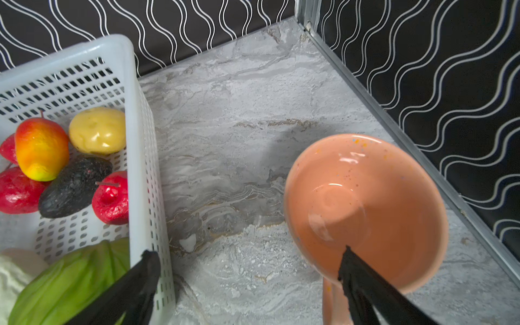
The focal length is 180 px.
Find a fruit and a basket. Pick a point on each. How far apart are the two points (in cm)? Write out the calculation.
Fruit: at (96, 127), depth ≈ 24.3 cm
Basket: at (84, 77), depth ≈ 25.3 cm
Difference across the image ≈ 7.3 cm
Depth difference = 25.3 - 24.3 = 1.0 cm
Distance = √(difference across the image² + depth difference²) = √(7.3² + 1.0²) = 7.4 cm
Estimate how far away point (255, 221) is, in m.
0.222
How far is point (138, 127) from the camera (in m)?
0.169
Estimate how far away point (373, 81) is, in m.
0.317
